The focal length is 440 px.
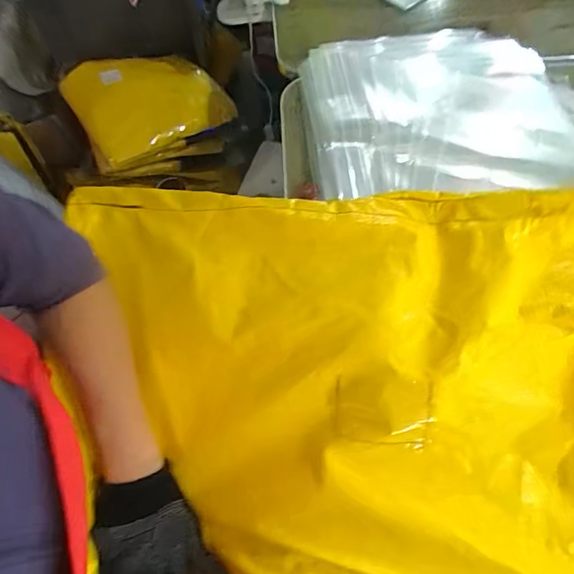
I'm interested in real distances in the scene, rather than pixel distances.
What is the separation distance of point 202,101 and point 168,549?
737 millimetres

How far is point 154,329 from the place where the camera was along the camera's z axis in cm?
47.6

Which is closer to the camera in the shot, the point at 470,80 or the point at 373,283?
the point at 373,283

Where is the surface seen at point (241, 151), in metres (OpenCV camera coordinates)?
(-0.097, -0.292, 0.938)

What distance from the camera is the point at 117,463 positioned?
0.42 meters

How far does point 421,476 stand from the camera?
1.270ft

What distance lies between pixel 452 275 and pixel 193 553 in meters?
0.37

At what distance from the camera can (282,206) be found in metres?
0.49

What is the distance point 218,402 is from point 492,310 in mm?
286

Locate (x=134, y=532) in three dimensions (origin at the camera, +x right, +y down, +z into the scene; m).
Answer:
(-0.140, 0.226, 0.402)

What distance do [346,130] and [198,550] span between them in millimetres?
539

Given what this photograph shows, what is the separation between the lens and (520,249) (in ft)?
1.46

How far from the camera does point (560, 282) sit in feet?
1.39

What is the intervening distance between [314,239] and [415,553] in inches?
12.11

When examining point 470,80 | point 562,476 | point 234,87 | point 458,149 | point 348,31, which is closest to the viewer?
point 562,476

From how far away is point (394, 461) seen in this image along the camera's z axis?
1.285ft

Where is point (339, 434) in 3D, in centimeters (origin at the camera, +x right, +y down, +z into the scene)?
(4.9, 13.7, 40.6)

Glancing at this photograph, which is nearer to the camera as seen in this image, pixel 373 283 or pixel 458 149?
pixel 373 283

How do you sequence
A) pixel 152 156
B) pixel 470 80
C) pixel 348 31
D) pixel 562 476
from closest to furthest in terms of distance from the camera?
pixel 562 476, pixel 470 80, pixel 348 31, pixel 152 156

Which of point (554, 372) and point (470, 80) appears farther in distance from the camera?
point (470, 80)

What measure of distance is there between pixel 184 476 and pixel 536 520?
12.93 inches

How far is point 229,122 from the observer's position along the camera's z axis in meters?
0.87

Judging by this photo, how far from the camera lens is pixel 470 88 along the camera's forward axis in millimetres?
659
